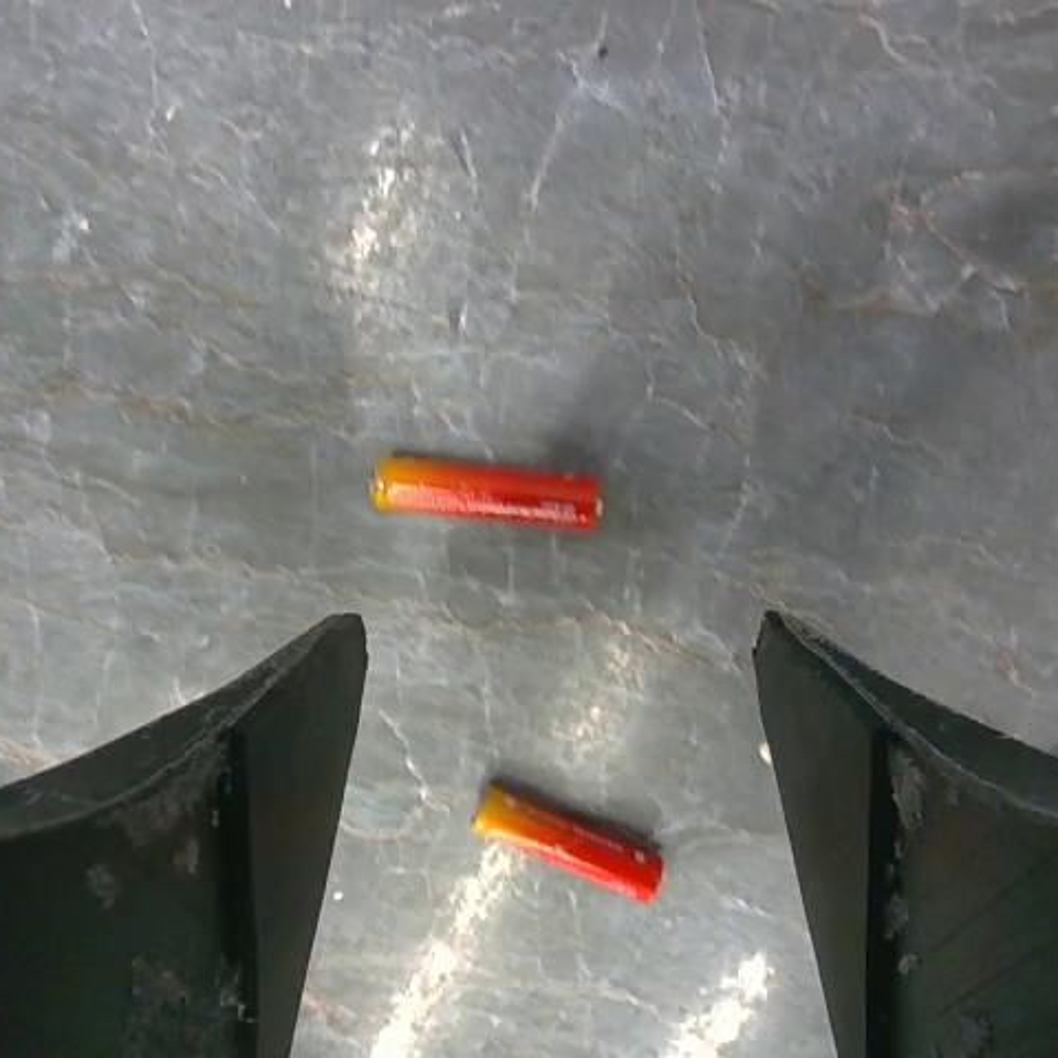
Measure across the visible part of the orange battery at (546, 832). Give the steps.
True span ≈ 4.2 cm
Opposite edges: (481, 805), (660, 880)
Apparent span = √((660 − 481)² + (880 − 805)²) = 194 px
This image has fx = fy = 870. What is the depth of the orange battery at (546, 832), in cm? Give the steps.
Distance = focal length × true span / apparent span = 870 × 4.2 / 194 = 18.8 cm
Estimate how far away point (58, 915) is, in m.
0.060
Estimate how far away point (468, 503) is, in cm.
16.2
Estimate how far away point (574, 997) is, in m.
0.209
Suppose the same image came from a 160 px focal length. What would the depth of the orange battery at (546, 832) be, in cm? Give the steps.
Distance = focal length × true span / apparent span = 160 × 4.2 / 194 = 3.5 cm
